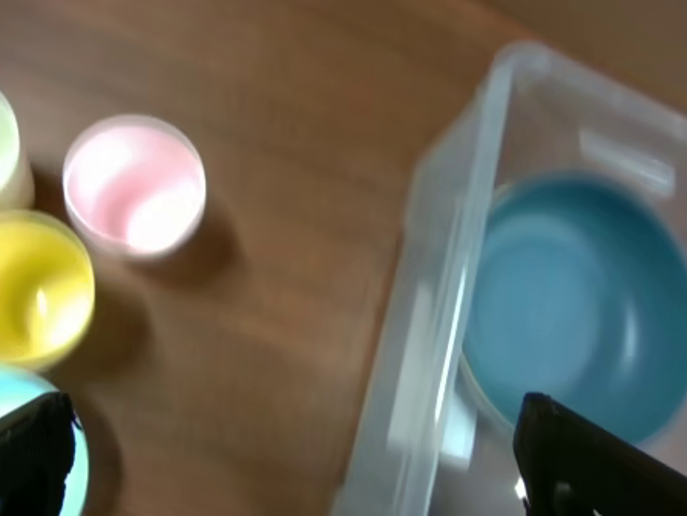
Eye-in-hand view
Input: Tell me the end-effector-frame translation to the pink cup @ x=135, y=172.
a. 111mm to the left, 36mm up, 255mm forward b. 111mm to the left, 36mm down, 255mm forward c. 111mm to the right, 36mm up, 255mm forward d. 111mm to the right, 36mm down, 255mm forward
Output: b
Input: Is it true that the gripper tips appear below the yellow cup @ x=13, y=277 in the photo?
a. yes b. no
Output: a
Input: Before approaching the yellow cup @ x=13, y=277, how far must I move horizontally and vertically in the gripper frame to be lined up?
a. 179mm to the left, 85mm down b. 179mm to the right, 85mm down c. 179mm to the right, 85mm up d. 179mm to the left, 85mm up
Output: a
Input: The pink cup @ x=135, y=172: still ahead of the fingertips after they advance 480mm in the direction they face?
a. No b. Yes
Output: a
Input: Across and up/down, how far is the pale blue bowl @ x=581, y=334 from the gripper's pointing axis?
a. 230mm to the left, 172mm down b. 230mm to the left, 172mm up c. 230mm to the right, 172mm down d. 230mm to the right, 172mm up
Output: c
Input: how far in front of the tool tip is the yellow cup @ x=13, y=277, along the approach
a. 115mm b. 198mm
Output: b
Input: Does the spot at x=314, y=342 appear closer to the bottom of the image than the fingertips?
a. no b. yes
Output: a
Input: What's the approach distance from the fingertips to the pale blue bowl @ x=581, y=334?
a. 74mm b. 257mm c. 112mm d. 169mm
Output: b
